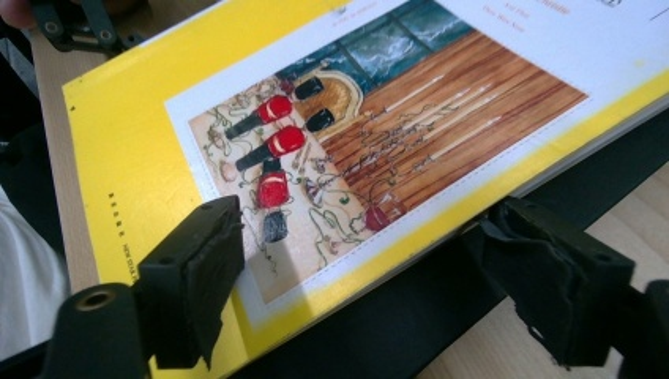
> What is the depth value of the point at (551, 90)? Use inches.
About 4.2 in.
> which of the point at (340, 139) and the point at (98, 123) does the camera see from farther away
The point at (98, 123).
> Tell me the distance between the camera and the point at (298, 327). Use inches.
About 3.6 in.
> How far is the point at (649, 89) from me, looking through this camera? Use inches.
About 3.9 in.
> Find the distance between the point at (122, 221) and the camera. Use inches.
About 4.5 in.
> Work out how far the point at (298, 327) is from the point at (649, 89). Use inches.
About 4.8 in.
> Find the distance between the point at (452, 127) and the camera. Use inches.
About 4.4 in.
